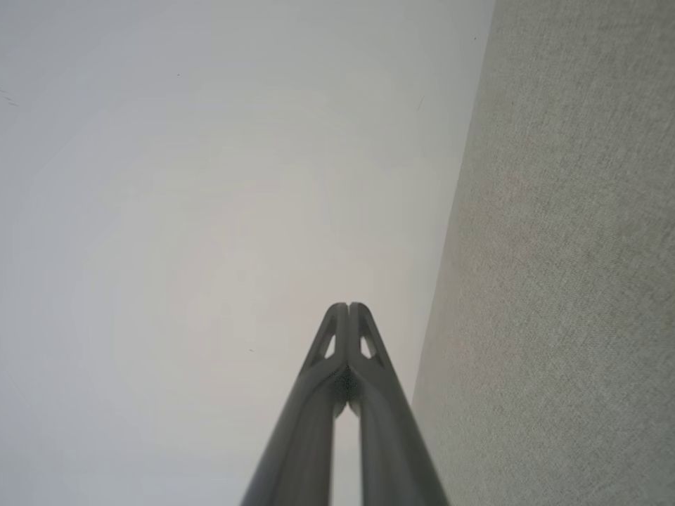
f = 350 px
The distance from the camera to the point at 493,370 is twenty-seven centimetres.
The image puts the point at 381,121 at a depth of fifty-three centimetres.
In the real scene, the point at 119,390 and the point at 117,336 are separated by fifteen centimetres, point to point.
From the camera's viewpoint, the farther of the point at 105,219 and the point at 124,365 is the point at 124,365.
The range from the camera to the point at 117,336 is sixty-five centimetres.
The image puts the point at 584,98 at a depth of seventeen centimetres.
